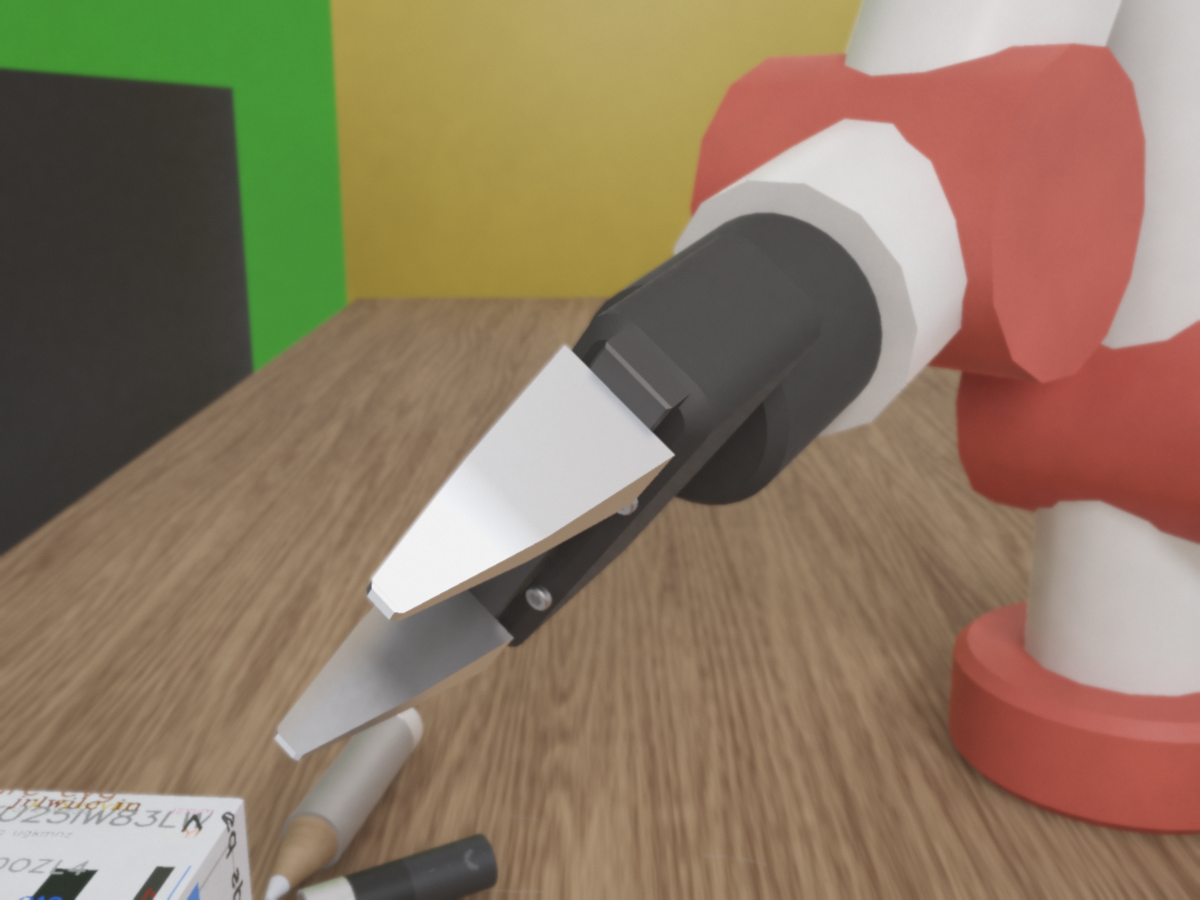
what's the gap in depth from the spot at (x=567, y=506) to the spot at (x=534, y=359)
Answer in a sentence.

The offset in depth of the spot at (x=534, y=359) relative to the spot at (x=567, y=506) is 35.5in.

Find the depth of the spot at (x=568, y=282). Answer in a sentence.

The spot at (x=568, y=282) appears at a camera distance of 57.0in.

Taking depth into account, what's the distance between the marker at (x=342, y=800) and the spot at (x=221, y=145)? Answer in a sentence.

The actual distance between the marker at (x=342, y=800) and the spot at (x=221, y=145) is close to 45.6in.

Given the marker at (x=342, y=800) and the spot at (x=521, y=203), return the one farther from the camera. Answer in a sentence.

Between the spot at (x=521, y=203) and the marker at (x=342, y=800), the one that lies farther from the camera is the spot at (x=521, y=203).

Estimate the camera's range to the spot at (x=683, y=452). Answer in a sentence.

The camera sees the spot at (x=683, y=452) at a depth of 7.6in.

